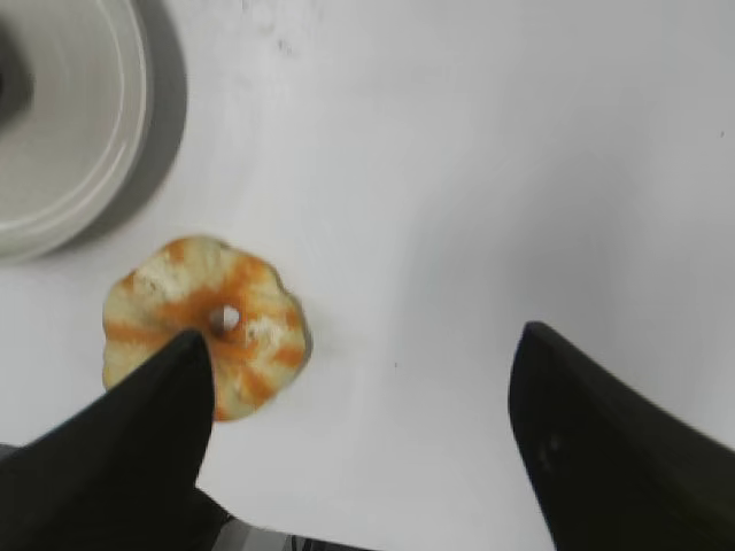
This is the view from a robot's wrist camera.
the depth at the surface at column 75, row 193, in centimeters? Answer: ~31.2 cm
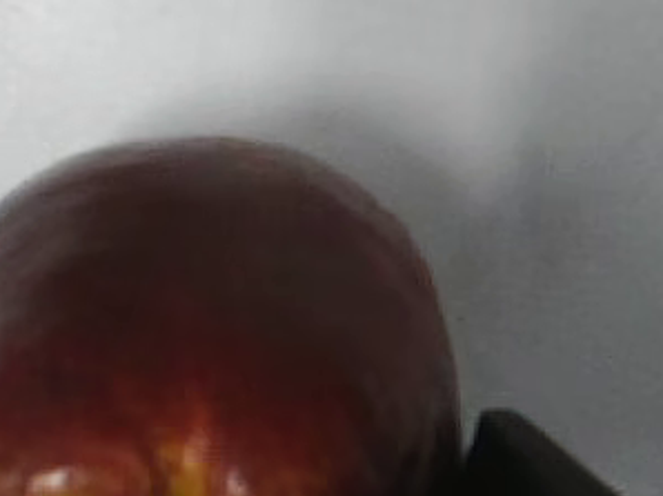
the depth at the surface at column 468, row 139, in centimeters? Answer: ~18.5 cm
